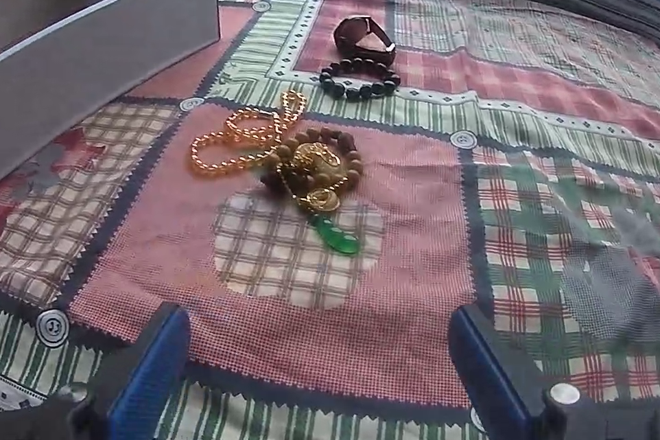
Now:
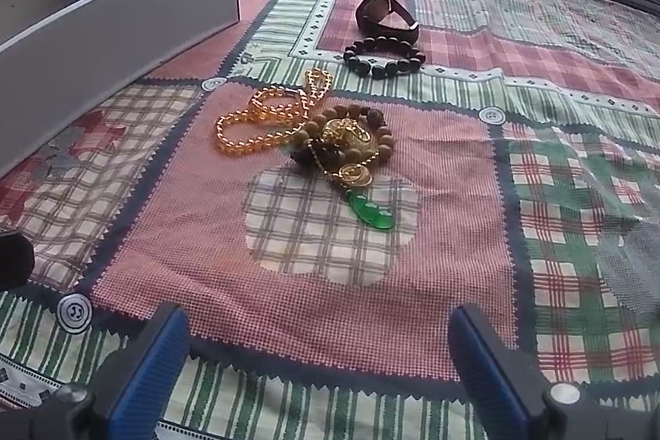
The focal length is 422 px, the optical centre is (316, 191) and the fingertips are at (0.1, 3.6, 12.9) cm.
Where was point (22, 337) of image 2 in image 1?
[3, 349]
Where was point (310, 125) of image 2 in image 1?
[281, 149]
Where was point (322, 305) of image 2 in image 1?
[284, 327]
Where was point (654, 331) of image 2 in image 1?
[617, 356]
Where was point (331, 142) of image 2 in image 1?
[300, 166]
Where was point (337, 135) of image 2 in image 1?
[307, 160]
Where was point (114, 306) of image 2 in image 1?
[89, 322]
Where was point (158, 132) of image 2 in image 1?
[135, 152]
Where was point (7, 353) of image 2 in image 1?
out of view
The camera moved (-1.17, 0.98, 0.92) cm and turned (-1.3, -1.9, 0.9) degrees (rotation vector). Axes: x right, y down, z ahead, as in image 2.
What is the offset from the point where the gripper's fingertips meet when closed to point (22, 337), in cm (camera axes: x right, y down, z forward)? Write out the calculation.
In image 1: (3, 349)
Lens distortion: too large to triangulate
Estimated depth ≈ 18.7 cm
Right of the camera ≈ -16.8 cm
Down from the camera ≈ 8.3 cm
From the fingertips = (right, down, depth) - fingertips = (-16.8, 8.3, 18.7) - (0.1, 3.6, 12.9) = (-16.9, 4.7, 5.8) cm
Between the fingers? no
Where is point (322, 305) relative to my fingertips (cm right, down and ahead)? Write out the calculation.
In image 1: (284, 327)
Lens distortion: small
Corrected for the turn = (284, 327) rotated by (1.3, 1.9, -0.9) degrees = (300, 317)
Disparity in x = 300 - 322 = -22 px
Pixels from centre = 300 - 316 = -16 px
Depth = (focal length × move right - pixels from centre × move ahead) / disparity = (422 × (-1.17) - (-16) × 0.92) / (-22) = (-493.74 - (-14.72)) / (-22) = -479.02 / (-22) = 21.8 cm
Right of the camera ≈ 0.3 cm
Down from the camera ≈ 6.1 cm
From the fingertips = (right, down, depth) - fingertips = (0.3, 6.1, 21.8) - (0.1, 3.6, 12.9) = (0.2, 2.5, 8.9) cm
Between the fingers? no
